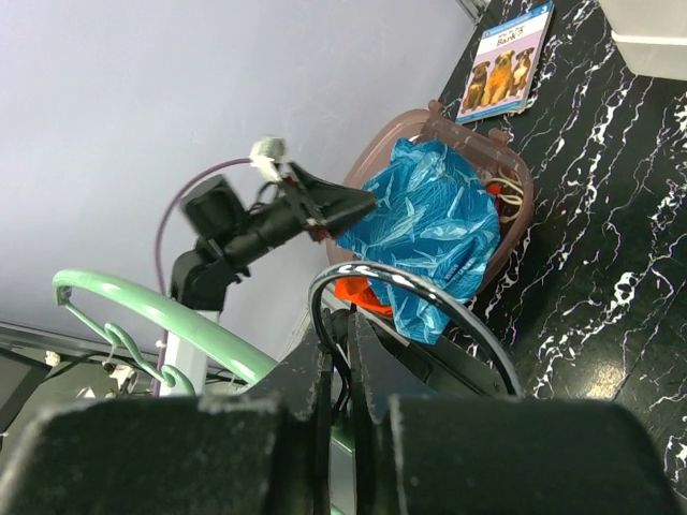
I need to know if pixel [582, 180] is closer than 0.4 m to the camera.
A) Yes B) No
B
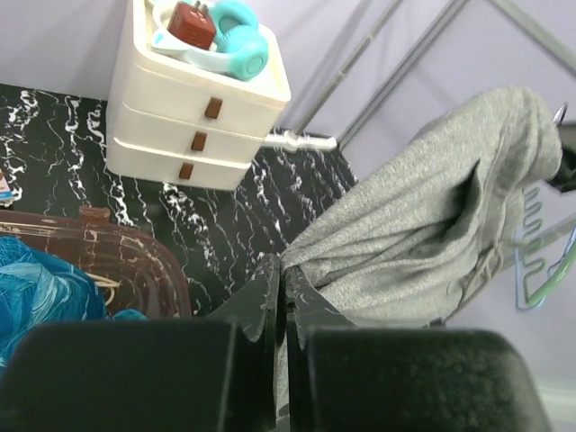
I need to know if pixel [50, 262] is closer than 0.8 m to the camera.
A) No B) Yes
B
